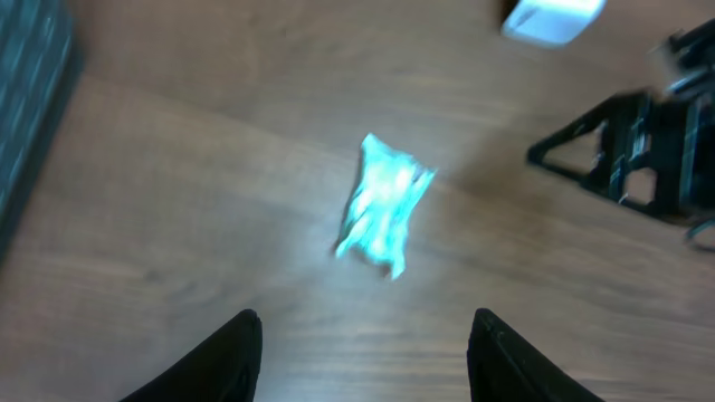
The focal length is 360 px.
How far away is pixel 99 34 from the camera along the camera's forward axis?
355mm

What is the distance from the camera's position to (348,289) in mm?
366

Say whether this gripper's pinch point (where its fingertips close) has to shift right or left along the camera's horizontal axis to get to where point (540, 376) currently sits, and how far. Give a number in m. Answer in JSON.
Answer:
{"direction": "right", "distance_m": 0.032}

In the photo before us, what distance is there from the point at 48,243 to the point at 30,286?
3.8 centimetres

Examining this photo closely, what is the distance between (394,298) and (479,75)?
0.28 m

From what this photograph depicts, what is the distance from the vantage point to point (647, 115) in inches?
8.97

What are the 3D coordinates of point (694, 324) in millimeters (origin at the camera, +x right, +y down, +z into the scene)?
(407, 149, 437)

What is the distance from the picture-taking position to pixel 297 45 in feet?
1.29

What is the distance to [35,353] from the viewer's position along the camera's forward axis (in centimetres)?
31.0

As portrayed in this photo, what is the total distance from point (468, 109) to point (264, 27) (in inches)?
9.65

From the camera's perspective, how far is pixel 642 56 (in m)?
0.48

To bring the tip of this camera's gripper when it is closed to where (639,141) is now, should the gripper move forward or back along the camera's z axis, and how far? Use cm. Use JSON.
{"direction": "forward", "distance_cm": 13.1}

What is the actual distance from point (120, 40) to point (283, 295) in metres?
0.30

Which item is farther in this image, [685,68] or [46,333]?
[46,333]

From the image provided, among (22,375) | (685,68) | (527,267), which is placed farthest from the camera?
(527,267)

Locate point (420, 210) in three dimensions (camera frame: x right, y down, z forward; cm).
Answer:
(6.6, 1.0, 39.2)

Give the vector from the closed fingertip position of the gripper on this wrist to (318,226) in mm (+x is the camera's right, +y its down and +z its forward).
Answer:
(-40, -9, 274)

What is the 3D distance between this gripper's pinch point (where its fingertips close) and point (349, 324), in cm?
28.1

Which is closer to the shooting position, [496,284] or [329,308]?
[329,308]

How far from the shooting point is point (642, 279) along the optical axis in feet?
1.42

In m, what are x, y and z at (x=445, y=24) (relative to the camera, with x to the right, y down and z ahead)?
(0.103, -0.212, 0.431)

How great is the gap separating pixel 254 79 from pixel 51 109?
0.18m

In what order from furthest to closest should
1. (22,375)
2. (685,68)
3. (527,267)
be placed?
(527,267)
(22,375)
(685,68)

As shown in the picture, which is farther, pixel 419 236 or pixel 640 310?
pixel 640 310

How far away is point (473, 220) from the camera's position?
402 mm

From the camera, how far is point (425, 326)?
1.232 feet

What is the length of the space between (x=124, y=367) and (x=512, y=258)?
39.9cm
